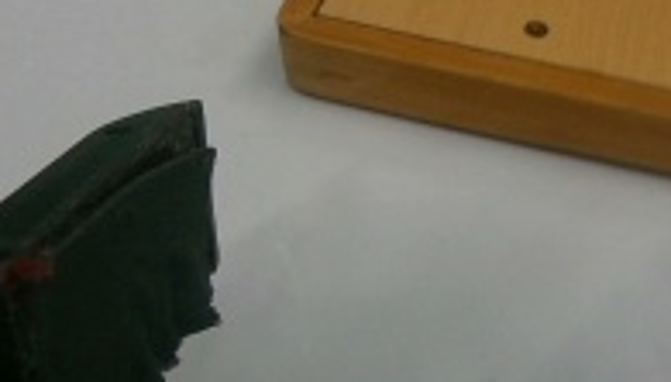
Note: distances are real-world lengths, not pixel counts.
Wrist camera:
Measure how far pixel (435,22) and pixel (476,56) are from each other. 15 millimetres
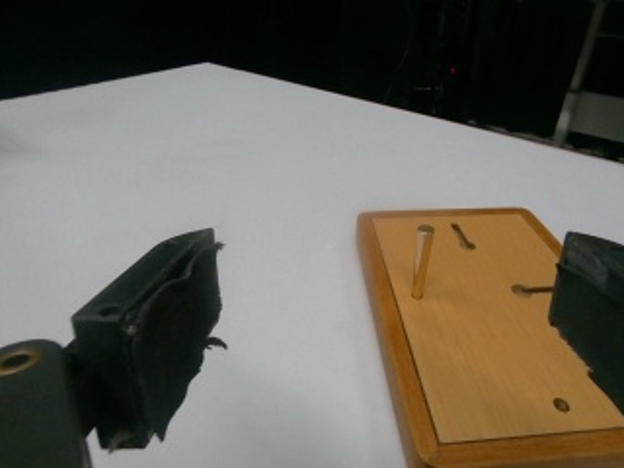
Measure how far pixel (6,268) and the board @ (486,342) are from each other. 282 millimetres
